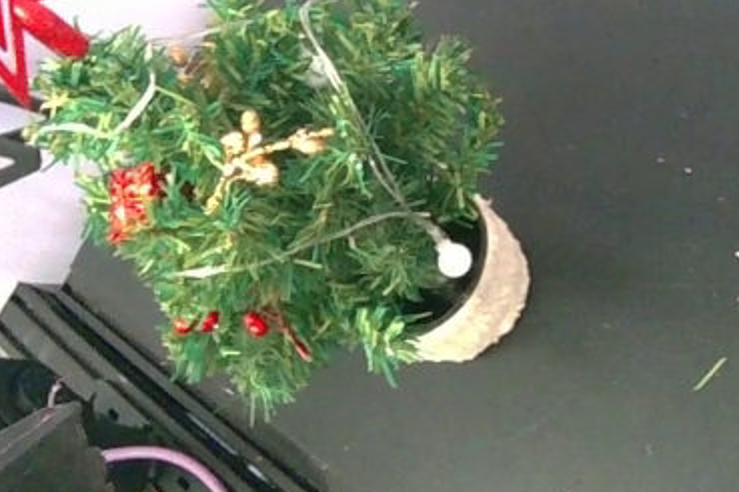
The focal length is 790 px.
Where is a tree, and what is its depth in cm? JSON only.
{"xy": [281, 173], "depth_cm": 31.1}
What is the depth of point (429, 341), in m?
0.434
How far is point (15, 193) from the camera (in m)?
0.778
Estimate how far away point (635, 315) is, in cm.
44.9
